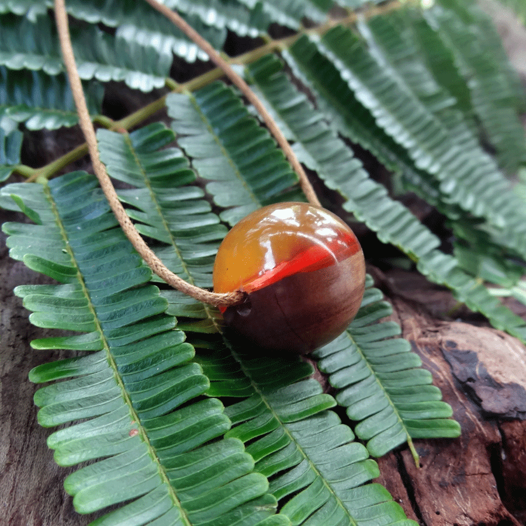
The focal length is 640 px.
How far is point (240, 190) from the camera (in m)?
0.127
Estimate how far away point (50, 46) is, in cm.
13.2
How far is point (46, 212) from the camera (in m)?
0.114
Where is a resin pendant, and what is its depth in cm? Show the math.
Pixel: (291, 276)
Endpoints: (259, 209), (324, 343)
Size in pixels = sqrt((324 - 259)**2 + (343 - 209)**2) = 149 px
Real size ~ 2.4 cm
Distance from the camera = focal length * real size / size in pixels = 640 * 2.4 / 149 = 10.3 cm
